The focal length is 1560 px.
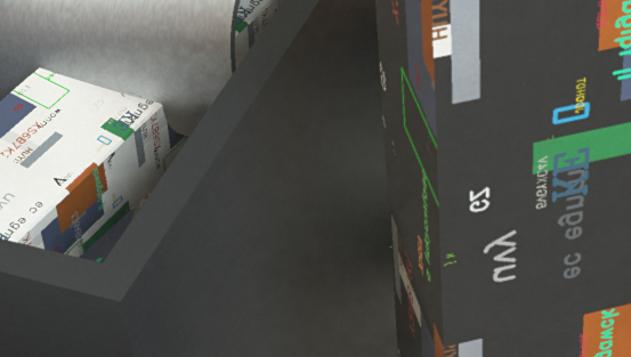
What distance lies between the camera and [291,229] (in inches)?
18.15

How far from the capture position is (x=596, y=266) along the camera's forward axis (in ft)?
1.203

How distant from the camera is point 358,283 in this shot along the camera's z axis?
536 mm

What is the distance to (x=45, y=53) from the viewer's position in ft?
1.707

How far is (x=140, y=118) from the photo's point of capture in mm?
507

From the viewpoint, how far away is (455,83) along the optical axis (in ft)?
1.048

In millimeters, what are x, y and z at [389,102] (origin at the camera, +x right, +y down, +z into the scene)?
(18, -18, 375)

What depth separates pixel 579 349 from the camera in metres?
0.386

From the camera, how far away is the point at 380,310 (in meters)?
0.569

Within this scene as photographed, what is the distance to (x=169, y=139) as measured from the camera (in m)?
0.525
